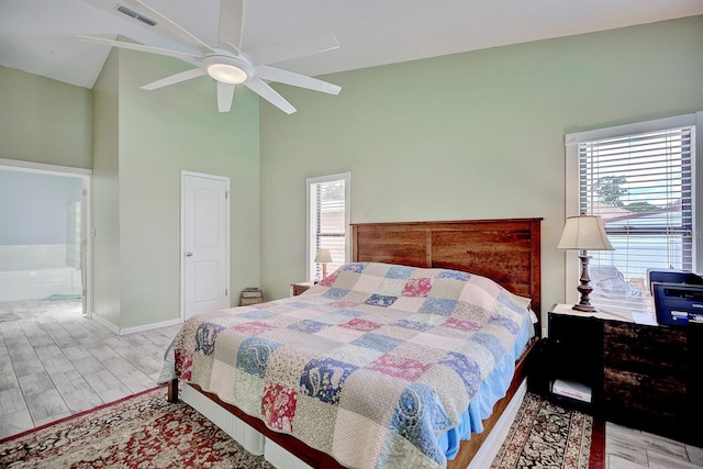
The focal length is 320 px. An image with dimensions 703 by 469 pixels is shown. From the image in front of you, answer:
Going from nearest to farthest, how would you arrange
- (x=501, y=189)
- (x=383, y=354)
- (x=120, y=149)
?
1. (x=383, y=354)
2. (x=501, y=189)
3. (x=120, y=149)

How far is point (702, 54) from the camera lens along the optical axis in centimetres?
224

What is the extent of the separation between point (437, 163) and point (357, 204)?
3.59 ft

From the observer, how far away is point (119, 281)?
12.6ft

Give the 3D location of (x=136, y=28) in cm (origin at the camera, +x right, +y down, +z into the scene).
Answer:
(-236, -227, 354)

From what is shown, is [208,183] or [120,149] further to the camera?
[208,183]

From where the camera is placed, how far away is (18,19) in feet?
10.9

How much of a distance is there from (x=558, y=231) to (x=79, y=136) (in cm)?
609

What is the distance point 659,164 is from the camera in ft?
7.79

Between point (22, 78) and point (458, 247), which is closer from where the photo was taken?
point (458, 247)

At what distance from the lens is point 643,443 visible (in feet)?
6.26

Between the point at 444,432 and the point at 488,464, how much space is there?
702mm

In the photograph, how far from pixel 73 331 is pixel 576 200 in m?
5.75

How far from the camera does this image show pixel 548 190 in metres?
2.79

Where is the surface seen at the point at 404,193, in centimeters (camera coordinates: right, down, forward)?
(60, -46, 360)

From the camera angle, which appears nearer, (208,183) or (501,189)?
(501,189)

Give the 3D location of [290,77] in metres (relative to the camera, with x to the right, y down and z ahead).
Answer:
(-0.46, -1.19, 2.44)

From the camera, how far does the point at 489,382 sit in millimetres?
1634

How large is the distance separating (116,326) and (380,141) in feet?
12.8

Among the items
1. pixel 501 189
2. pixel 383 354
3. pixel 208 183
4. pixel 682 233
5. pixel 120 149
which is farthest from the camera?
pixel 208 183

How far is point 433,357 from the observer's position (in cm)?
156

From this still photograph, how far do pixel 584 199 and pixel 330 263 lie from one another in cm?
267

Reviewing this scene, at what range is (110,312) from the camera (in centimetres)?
412
